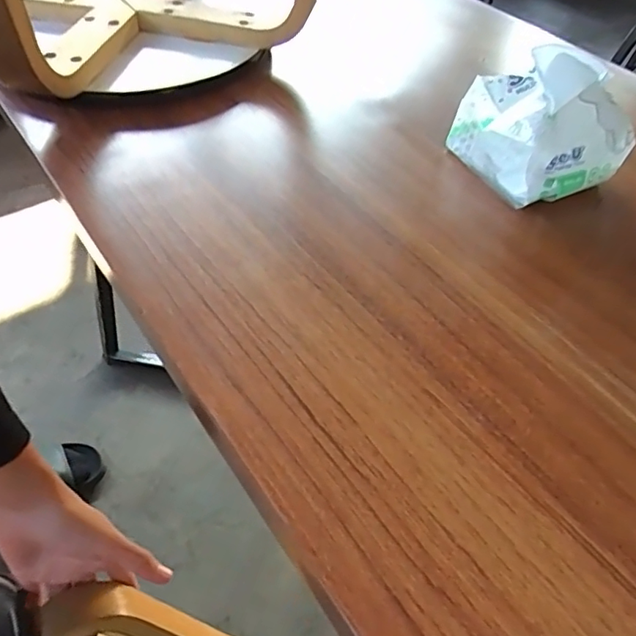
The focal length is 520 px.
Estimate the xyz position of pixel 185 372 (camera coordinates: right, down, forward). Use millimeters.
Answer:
(-74, 31, 291)

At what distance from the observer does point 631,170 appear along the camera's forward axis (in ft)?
1.484

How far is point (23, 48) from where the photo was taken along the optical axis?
14.60 inches

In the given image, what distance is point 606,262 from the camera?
0.366m

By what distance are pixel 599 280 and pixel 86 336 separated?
117.9 centimetres

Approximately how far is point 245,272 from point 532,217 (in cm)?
22.5

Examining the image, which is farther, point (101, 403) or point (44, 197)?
point (44, 197)

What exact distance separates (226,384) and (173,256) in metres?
0.110

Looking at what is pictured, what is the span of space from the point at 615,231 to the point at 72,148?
43.3 cm

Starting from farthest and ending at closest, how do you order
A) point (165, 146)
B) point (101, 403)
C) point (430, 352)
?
point (101, 403)
point (165, 146)
point (430, 352)

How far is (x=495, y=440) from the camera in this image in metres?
0.273

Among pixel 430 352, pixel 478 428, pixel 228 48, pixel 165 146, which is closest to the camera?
pixel 478 428

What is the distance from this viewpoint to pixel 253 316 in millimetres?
318

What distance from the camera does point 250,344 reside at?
0.305 m

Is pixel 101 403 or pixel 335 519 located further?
pixel 101 403

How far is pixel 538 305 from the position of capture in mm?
337

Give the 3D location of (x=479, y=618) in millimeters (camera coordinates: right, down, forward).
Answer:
(69, 128, 219)

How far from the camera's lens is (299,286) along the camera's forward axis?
1.102 feet

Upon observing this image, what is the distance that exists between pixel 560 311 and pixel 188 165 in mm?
300

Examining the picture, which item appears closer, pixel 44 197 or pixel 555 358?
pixel 555 358

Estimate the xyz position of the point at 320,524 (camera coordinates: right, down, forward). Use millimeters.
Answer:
(1, 96, 241)

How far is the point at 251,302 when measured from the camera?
32.6 centimetres

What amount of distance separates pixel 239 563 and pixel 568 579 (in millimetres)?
840
